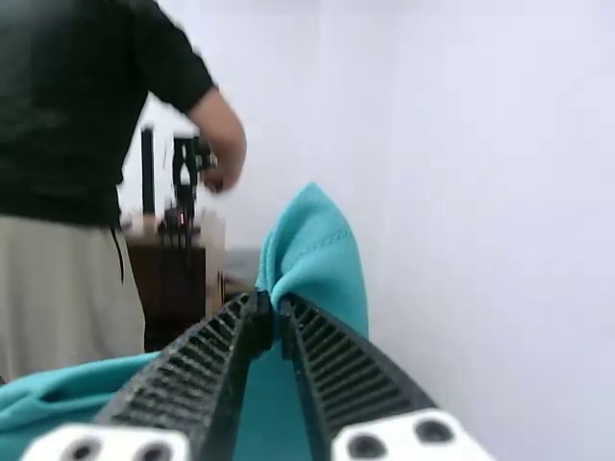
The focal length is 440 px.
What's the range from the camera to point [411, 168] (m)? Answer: About 1.043 meters from the camera.
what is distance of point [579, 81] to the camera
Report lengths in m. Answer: It's 0.636 meters away.
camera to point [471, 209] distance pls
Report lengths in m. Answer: Point [471, 209] sits about 0.854 meters away.
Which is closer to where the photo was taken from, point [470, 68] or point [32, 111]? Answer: Point [32, 111] is closer.
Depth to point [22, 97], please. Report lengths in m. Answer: Around 0.626 meters.
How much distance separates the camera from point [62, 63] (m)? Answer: 0.629 meters.
